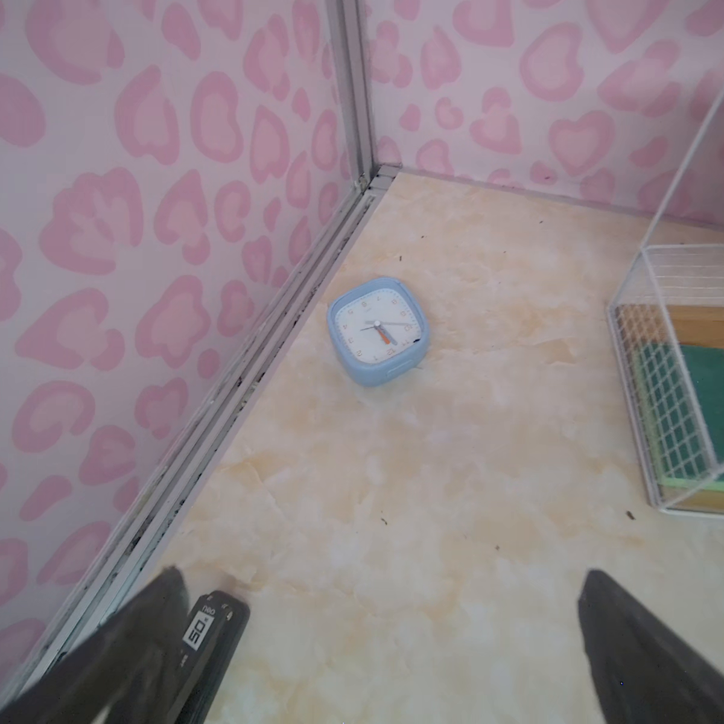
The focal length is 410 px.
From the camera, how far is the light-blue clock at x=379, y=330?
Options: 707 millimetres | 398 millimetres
398 millimetres

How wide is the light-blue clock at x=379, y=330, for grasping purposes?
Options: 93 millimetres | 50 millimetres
93 millimetres

